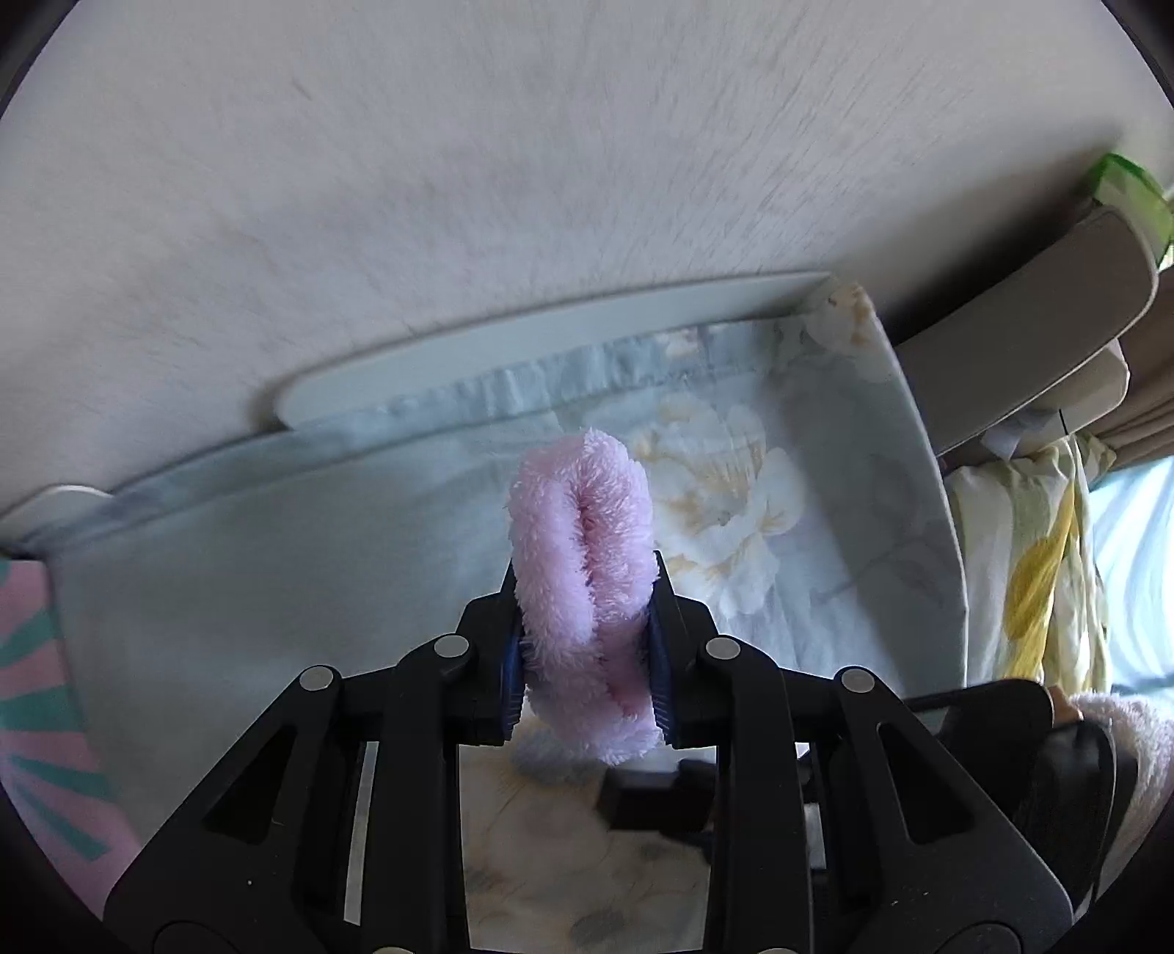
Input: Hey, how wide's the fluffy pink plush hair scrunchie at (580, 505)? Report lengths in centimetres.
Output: 2.8
